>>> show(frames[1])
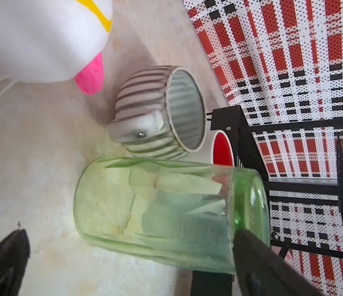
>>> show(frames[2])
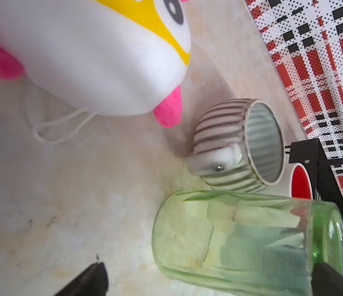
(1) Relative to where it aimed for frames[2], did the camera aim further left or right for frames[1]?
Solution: right
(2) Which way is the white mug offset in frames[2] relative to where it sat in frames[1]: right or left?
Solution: right
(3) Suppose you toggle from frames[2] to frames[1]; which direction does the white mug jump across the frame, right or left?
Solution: left
